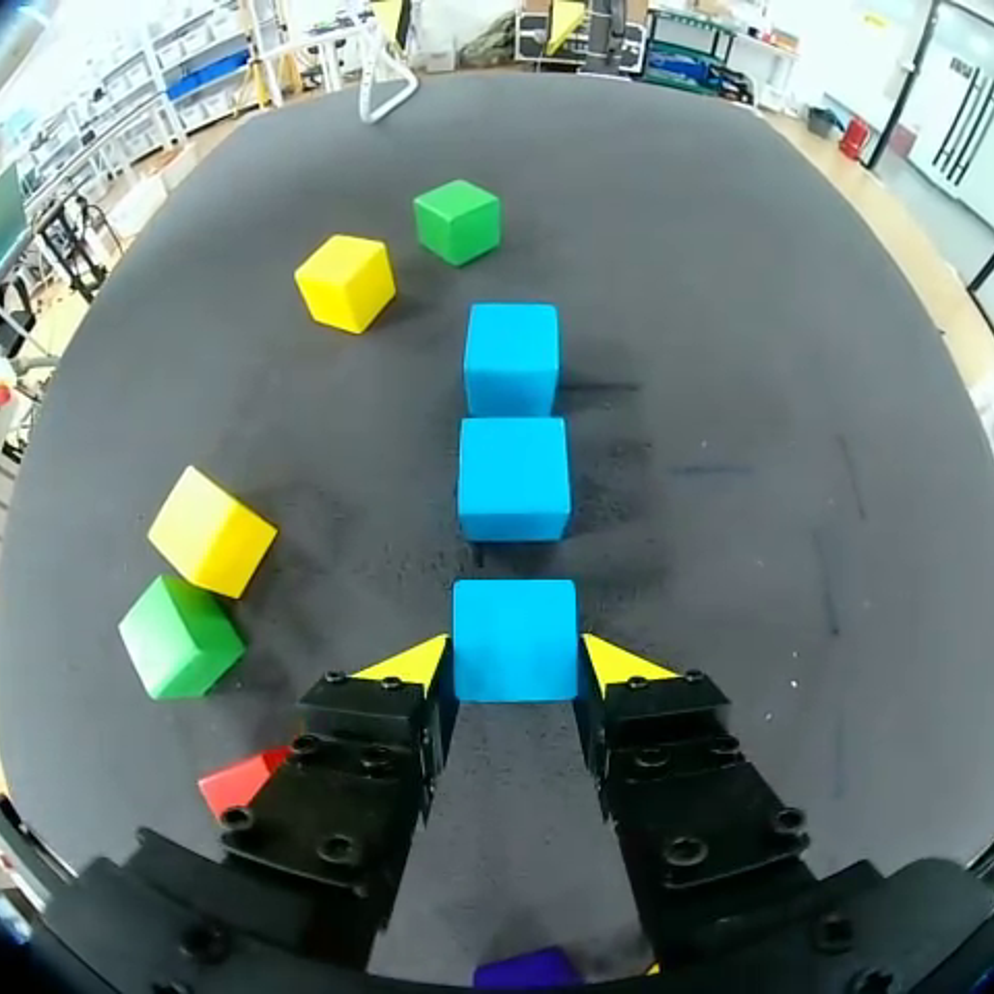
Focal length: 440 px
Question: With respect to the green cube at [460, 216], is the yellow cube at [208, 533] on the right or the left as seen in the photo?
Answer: Left

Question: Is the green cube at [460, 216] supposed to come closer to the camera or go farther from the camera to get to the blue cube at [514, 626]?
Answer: Closer

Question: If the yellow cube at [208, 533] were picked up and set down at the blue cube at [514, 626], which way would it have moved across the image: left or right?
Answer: Right

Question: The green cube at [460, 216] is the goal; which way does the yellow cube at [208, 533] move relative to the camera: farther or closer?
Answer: Farther

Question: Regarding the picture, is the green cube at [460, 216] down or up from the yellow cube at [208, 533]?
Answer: Up

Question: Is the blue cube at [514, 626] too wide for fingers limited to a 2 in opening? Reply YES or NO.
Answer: NO

